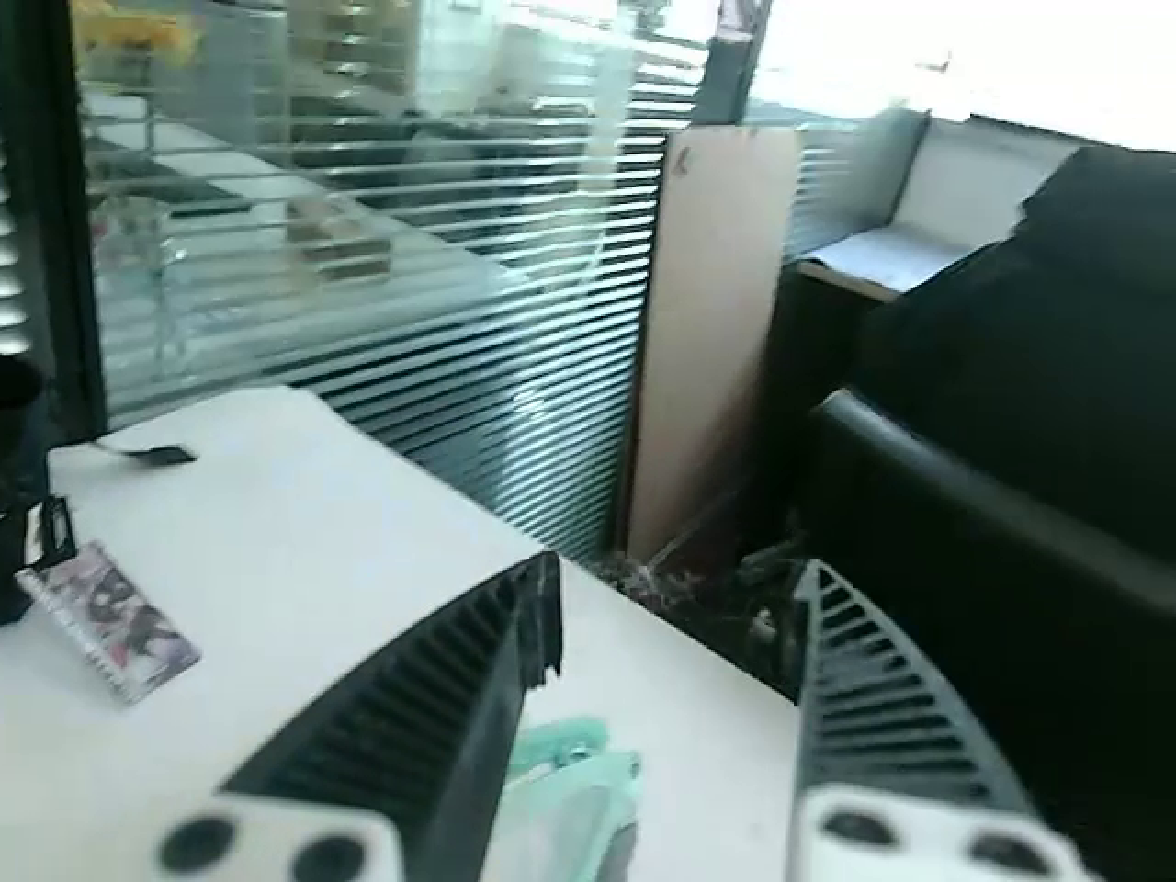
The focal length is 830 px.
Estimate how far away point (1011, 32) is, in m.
1.787
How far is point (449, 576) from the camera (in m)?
0.606
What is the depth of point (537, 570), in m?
0.131
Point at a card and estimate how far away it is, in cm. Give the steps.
Position in the image: (101, 616)
Endpoints: (58, 563), (165, 682)
Apparent size = sqrt((165 - 58)**2 + (682 - 563)**2) = 160 px
Real size ~ 9.4 cm
Distance from the camera = focal length * real size / apparent size = 830 * 9.4 / 160 = 48.8 cm
